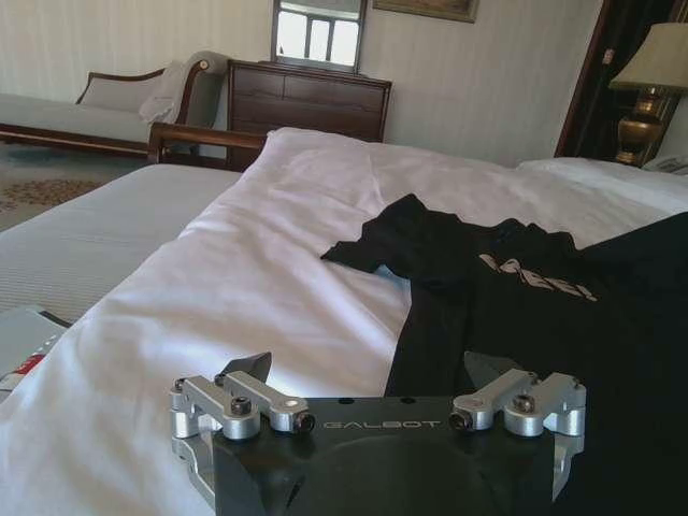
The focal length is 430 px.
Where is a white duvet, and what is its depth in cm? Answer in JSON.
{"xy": [242, 285], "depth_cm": 43.2}
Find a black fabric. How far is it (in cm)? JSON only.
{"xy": [605, 321], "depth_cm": 47.6}
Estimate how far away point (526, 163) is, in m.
1.918
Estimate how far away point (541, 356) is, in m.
0.381
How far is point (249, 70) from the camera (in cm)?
289.9
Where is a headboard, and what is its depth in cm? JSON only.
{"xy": [273, 96], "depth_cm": 296.6}
